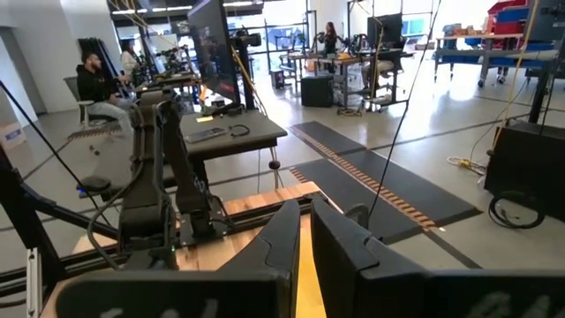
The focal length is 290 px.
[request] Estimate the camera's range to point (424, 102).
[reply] 524.3 cm or so.
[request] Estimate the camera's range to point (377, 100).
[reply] 514.9 cm or so.
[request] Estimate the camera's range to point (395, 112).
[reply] 487.8 cm or so.
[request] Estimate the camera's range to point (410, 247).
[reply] 192.2 cm or so.
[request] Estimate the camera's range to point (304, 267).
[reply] 67.1 cm or so.
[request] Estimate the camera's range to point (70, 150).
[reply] 407.7 cm or so.
